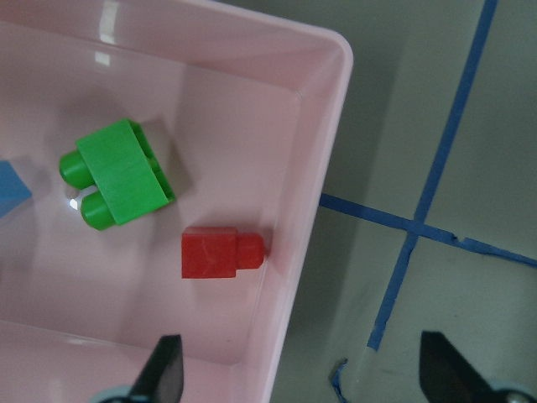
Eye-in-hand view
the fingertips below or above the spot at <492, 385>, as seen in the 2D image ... above
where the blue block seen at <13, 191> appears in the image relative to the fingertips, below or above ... above
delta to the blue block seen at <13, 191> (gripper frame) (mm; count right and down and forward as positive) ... -191, -52, +117
